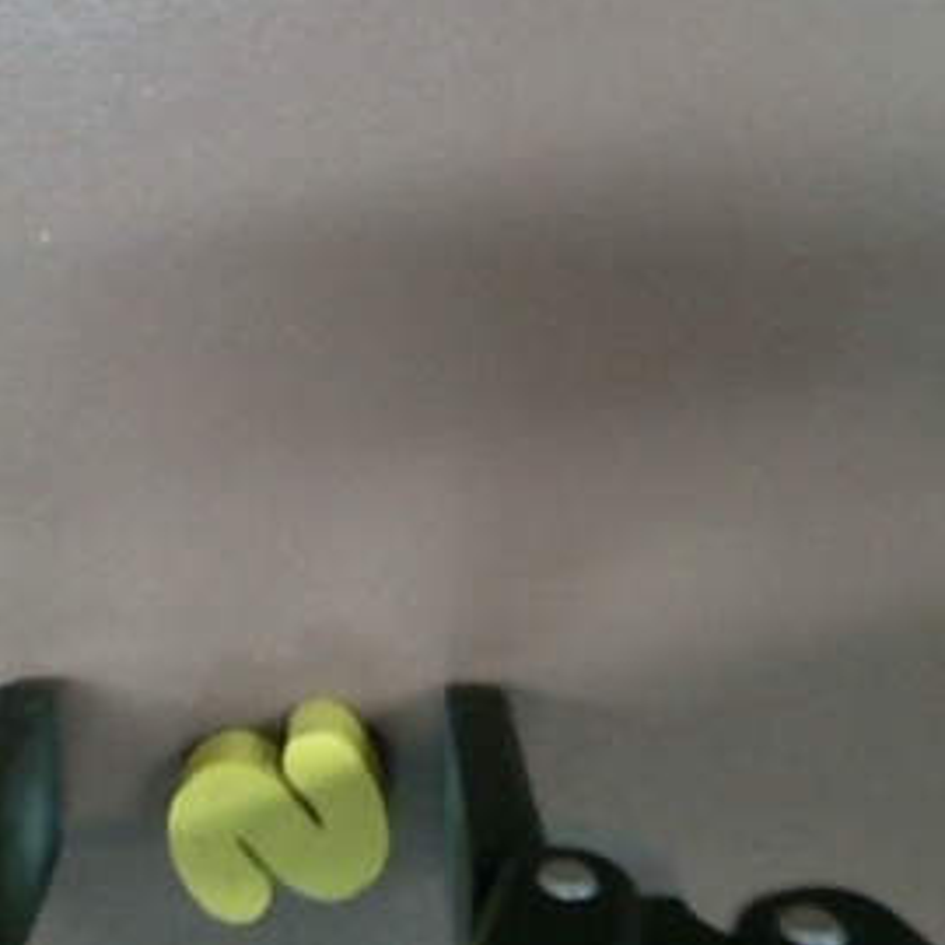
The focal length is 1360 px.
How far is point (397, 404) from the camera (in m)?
0.152
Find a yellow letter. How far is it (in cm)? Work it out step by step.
Position in the image: (257, 820)
Edges: (168, 840), (382, 787)
Apparent span = √((382 − 168)² + (840 − 787)²) = 220 px
Real span ≈ 2.4 cm
Distance = focal length × real span ÷ apparent span = 1360 × 2.4 ÷ 220 = 14.8 cm
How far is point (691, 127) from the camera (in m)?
0.146
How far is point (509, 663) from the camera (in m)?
0.155
